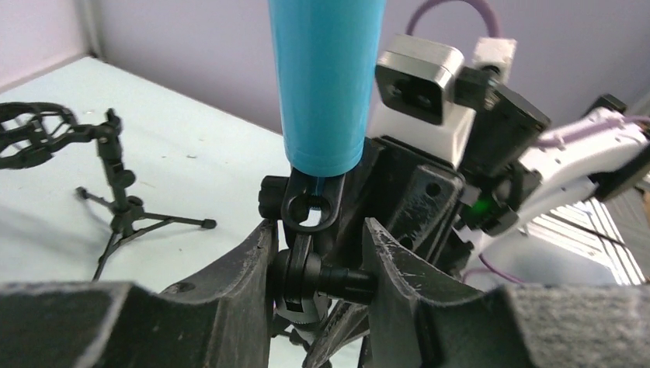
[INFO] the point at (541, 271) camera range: 65cm
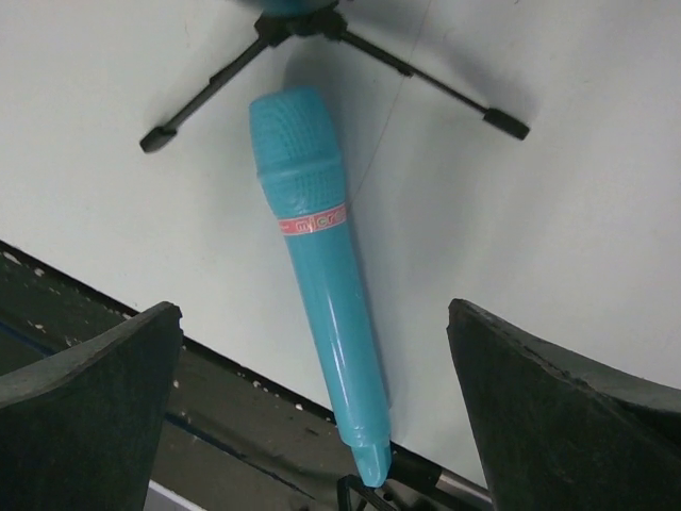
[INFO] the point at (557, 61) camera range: 23cm
